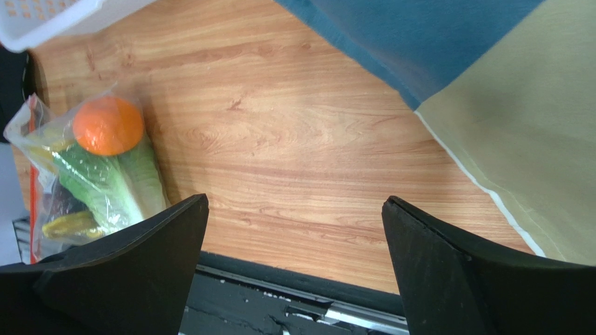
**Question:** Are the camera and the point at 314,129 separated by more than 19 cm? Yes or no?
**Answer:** yes

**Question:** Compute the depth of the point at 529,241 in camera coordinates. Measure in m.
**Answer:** 0.236 m

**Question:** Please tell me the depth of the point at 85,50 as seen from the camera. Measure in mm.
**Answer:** 467 mm

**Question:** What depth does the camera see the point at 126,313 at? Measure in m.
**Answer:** 0.080 m

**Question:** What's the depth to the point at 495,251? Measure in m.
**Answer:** 0.077 m

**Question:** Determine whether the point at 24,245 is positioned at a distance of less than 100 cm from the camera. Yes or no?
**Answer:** yes

